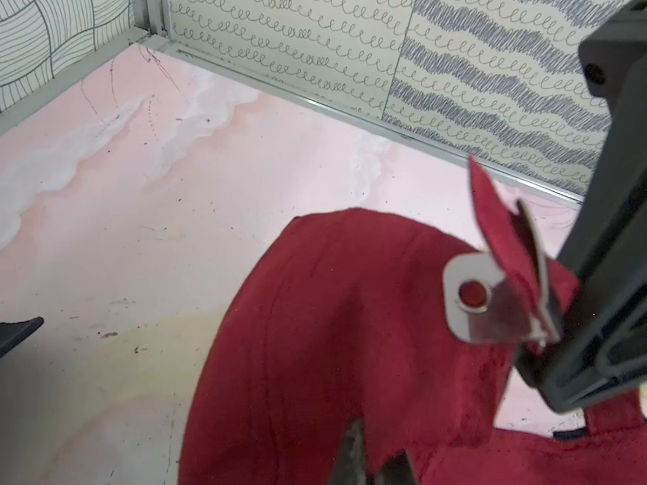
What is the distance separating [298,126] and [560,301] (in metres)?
0.434

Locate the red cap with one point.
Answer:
[332, 357]

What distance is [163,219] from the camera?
15.14 inches

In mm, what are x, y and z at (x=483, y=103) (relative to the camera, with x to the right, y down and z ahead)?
(212, -172, 525)

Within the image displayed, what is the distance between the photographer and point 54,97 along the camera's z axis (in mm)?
475

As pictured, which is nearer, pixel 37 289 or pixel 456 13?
pixel 37 289

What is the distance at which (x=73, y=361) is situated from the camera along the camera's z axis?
0.309 m

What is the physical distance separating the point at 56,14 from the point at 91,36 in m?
0.056

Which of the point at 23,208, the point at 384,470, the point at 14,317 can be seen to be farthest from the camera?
the point at 23,208

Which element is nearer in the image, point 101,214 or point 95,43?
point 101,214

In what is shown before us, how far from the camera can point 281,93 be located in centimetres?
53.3

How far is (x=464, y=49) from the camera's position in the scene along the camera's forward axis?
0.486m

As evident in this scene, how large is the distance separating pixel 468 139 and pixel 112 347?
0.476 meters

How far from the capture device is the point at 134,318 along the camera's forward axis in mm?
331

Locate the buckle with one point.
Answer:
(489, 304)

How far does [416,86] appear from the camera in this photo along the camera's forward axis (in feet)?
1.779

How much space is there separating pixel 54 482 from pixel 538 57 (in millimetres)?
554

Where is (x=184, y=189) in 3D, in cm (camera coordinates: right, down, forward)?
(-12.6, -4.8, 40.8)

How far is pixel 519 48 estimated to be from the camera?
462 mm
